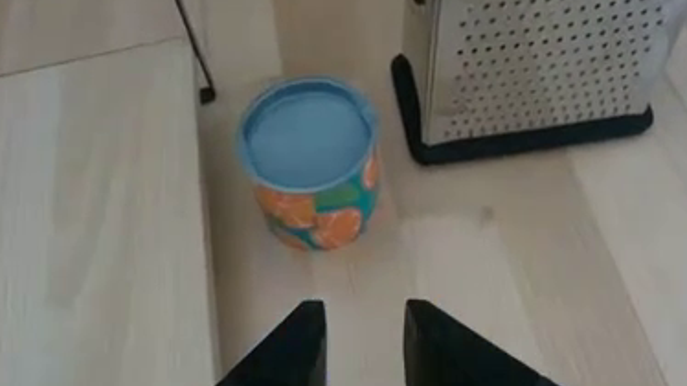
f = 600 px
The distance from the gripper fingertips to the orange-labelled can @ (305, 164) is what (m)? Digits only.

0.162

